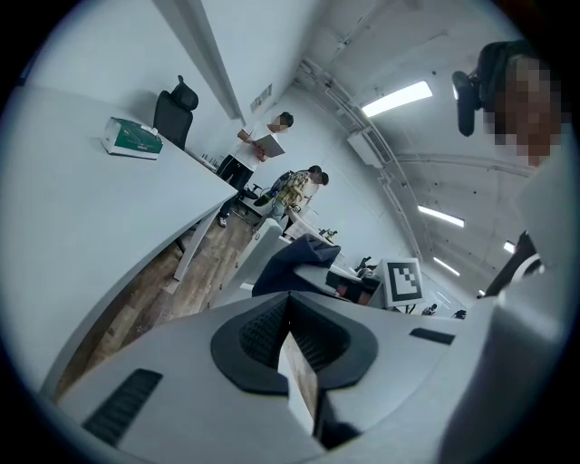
From pixel 333,120, how far is pixel 338,130 in m?
0.29m

Quick one: pixel 351,281 or pixel 333,120, which is farther out from the camera?
Pixel 333,120

dist pixel 221,153 to pixel 163,217 in m?
2.79m

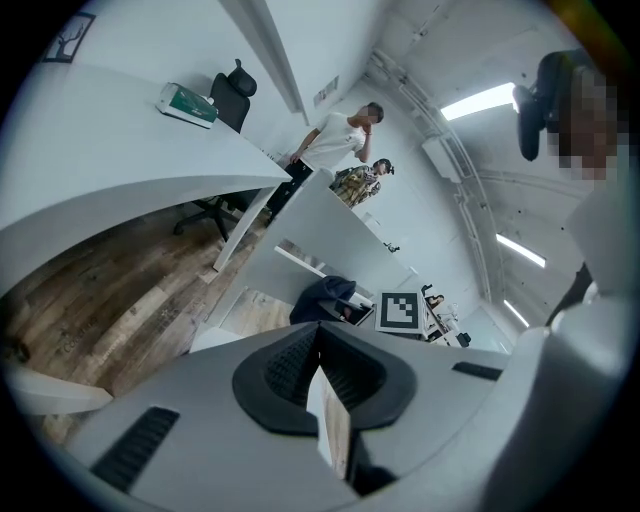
From pixel 216,153, how far is pixel 442,162 in m?
3.52m

Quick one: pixel 260,331 or pixel 229,133, which is farther out from the camera?
Pixel 260,331

dist pixel 312,144 to pixel 260,331 in m?
1.67m

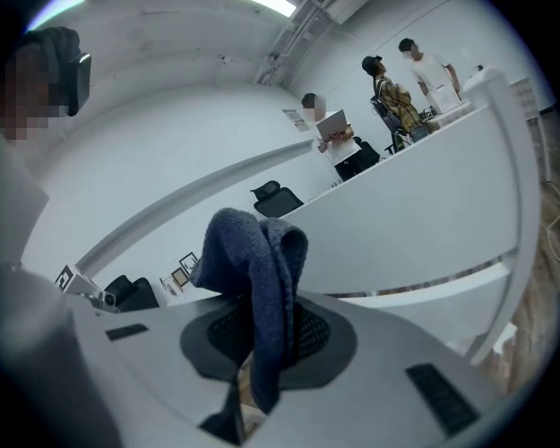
From pixel 386,128, how far is pixel 280,194 in m?
2.28m

Quick one: pixel 193,157 or pixel 386,128, which is farther out from the camera?
Pixel 386,128

dist pixel 292,206 to pixel 195,133 in m?
1.35m

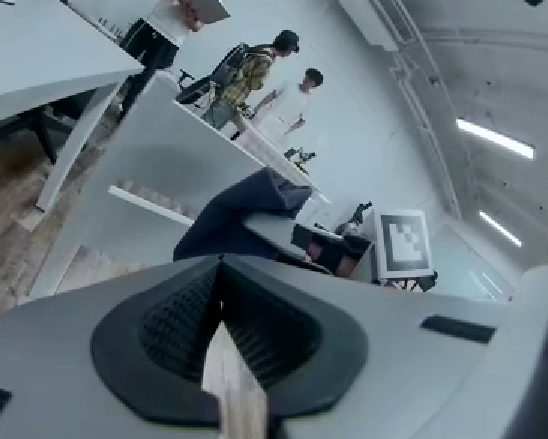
From pixel 114,139, how far is pixel 394,161 in m?
4.89m

Quick one: pixel 114,139 or pixel 8,124, which is farther out from the camera?
Pixel 8,124

dist pixel 323,154 to pixel 255,44 in m?
2.03m

